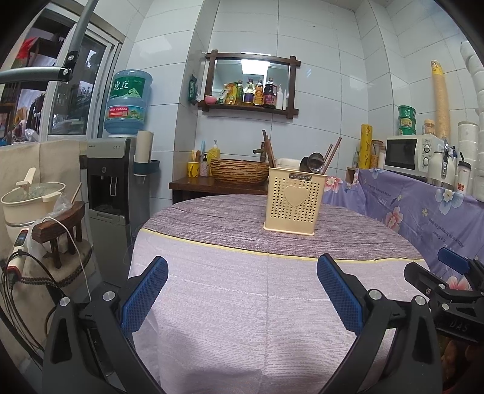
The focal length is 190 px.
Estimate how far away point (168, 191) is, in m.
1.098
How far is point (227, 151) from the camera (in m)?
1.422
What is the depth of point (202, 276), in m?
0.262
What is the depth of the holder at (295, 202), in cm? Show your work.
Real size ≈ 13.0 cm
Edge pixels: (267, 198), (320, 205)
Size in the image = √((320 - 267)² + (205 - 198)²) = 53 px
Depth = focal length · real size / size in the image = 190 · 13.0 / 53 = 46.6 cm
